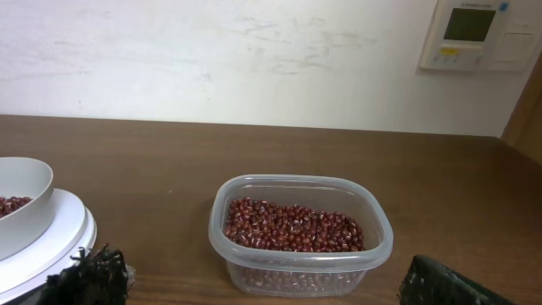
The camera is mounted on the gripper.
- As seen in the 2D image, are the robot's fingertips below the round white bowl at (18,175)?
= yes
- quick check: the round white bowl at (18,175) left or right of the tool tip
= left
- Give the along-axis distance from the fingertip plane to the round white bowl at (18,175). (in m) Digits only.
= 0.191
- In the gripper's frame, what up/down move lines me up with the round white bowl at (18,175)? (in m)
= down: 0.067
